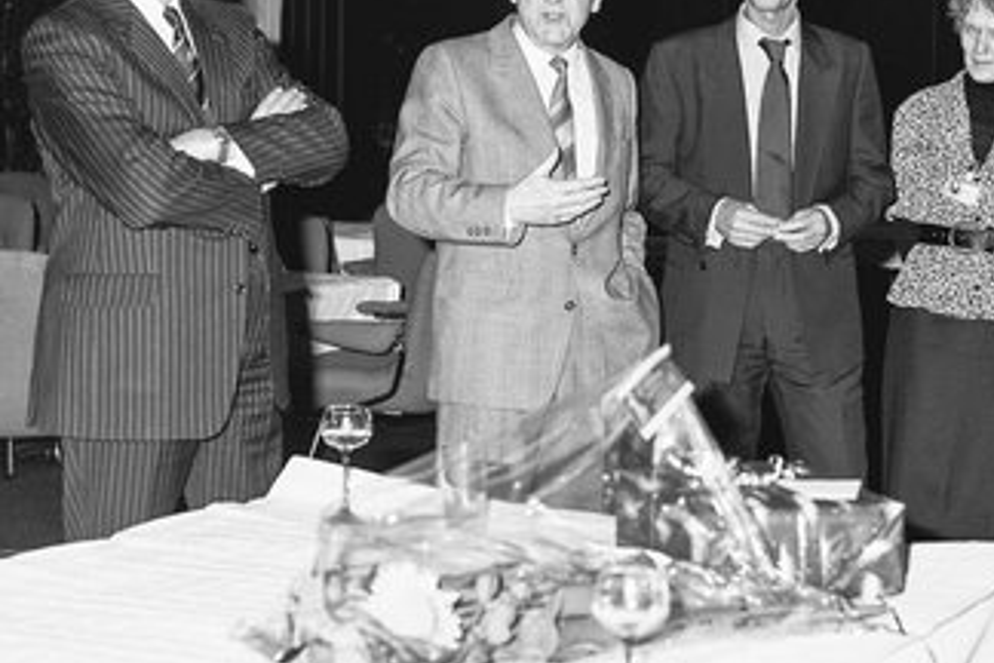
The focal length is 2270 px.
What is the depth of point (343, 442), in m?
3.372
